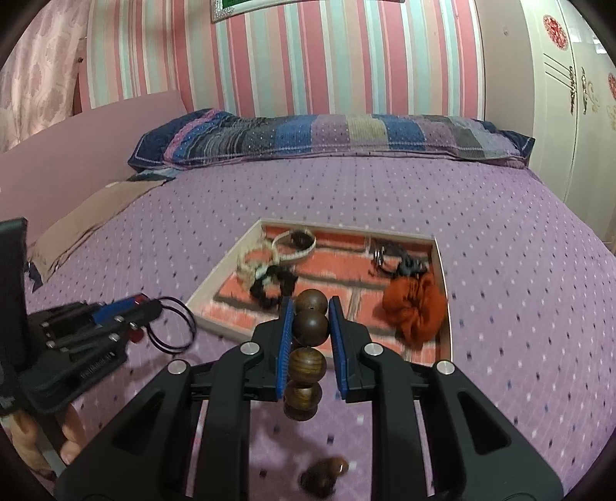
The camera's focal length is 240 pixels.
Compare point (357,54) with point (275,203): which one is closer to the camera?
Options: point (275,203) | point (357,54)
point (275,203)
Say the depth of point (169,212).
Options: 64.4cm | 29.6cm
64.4cm
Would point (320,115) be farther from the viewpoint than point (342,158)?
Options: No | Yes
Yes
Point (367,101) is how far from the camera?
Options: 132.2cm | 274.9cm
132.2cm
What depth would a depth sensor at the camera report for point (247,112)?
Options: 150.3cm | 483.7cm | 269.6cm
150.3cm
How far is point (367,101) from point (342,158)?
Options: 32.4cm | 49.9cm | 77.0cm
77.0cm
